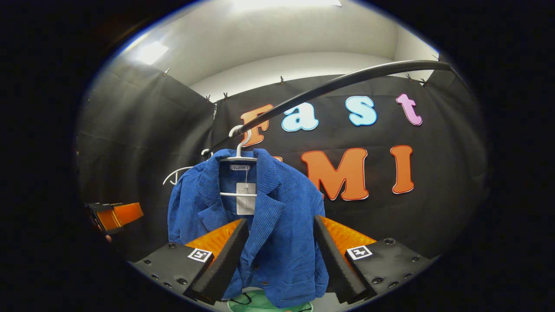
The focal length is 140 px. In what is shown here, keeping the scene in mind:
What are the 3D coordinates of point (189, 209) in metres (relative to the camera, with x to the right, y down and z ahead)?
(-0.231, 0.148, 0.282)

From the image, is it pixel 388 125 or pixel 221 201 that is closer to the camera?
pixel 221 201

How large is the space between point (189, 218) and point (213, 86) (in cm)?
242.7

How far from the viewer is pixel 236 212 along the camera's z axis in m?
0.340

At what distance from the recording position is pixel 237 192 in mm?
338

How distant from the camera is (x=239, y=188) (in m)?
0.341

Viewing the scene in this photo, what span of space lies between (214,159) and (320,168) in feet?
1.893

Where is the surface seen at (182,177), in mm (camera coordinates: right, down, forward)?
(-273, 57, 323)

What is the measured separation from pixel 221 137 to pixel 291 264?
109.6 cm

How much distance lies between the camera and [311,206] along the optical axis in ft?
1.010

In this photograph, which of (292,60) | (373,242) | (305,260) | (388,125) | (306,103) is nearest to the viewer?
(373,242)

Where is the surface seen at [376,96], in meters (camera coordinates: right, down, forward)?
(0.711, -0.522, 0.735)

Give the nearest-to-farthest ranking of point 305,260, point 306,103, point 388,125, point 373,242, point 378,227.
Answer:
1. point 373,242
2. point 305,260
3. point 378,227
4. point 388,125
5. point 306,103

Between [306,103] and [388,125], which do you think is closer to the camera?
[388,125]

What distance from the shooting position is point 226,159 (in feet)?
1.127

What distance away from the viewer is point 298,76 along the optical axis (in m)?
1.123

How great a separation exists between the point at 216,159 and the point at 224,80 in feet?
7.492

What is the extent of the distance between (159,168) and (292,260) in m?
0.906

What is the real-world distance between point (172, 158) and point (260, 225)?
86.2cm

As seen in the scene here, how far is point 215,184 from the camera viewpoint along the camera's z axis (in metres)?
0.303

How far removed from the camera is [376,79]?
775mm

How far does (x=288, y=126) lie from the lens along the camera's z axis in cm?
89.7
